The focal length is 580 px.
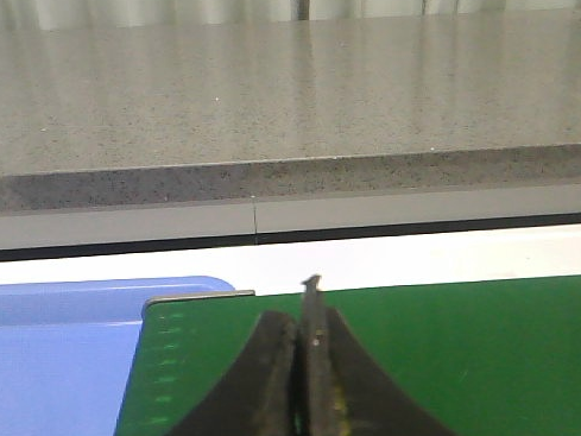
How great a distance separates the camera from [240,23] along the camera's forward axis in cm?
107.2

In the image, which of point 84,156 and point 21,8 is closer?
point 84,156

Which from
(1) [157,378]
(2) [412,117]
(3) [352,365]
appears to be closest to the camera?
(3) [352,365]

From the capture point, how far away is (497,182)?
1.884ft

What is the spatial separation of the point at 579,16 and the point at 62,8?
93.1 cm

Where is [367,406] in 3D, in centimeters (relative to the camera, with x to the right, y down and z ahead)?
(1.0, 2.5, 7.8)

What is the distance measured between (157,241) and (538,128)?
0.407m

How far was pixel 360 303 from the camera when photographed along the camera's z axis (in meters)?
0.407

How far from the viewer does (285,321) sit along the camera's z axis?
111 millimetres

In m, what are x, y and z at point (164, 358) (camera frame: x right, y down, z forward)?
(-0.079, 0.088, 0.369)

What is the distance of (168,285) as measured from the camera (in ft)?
1.612

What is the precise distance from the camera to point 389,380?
86 millimetres

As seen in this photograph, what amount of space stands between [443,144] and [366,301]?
0.232 m

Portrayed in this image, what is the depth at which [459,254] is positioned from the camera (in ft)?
1.882

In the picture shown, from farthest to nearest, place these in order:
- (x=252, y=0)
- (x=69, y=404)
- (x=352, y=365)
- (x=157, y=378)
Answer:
(x=252, y=0) > (x=69, y=404) > (x=157, y=378) > (x=352, y=365)

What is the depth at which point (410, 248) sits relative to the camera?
1.920ft

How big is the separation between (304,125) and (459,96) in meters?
0.202

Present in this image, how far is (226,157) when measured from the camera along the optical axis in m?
0.563

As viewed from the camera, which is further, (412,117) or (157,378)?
(412,117)

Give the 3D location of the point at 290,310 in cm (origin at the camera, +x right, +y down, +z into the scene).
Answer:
(0.0, 6.4, 40.4)

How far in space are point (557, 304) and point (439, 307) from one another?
0.079 m

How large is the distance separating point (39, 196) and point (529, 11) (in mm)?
945
